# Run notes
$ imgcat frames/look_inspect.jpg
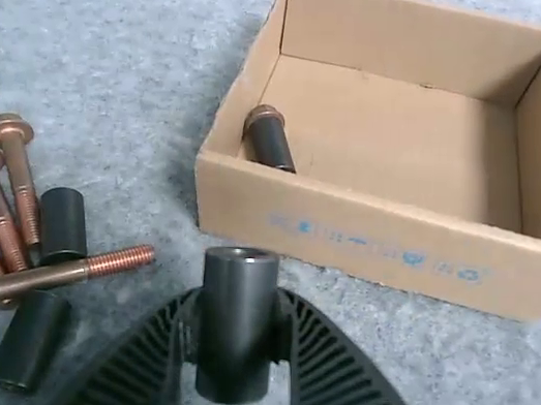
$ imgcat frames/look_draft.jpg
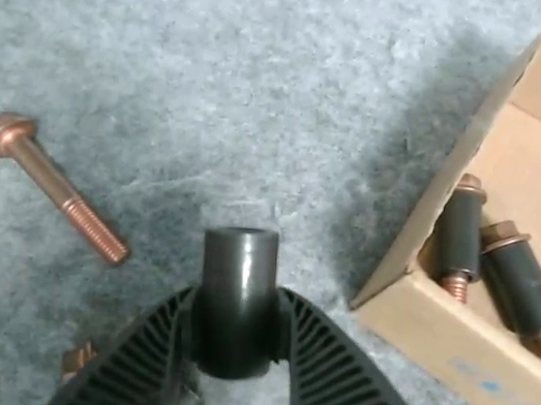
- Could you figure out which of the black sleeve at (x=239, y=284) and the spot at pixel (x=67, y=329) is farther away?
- the spot at pixel (x=67, y=329)
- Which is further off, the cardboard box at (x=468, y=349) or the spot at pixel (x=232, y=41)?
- The spot at pixel (x=232, y=41) sits farther back.
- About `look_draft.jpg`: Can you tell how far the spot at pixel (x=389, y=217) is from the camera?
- Approximately 19.5 cm.
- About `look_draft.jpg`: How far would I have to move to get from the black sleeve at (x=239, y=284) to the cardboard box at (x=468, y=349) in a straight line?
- That's roughly 7.4 cm.
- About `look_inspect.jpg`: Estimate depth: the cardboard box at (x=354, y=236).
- Looks like 17.8 cm.
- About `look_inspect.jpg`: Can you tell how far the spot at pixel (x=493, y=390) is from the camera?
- Close to 17.7 cm.
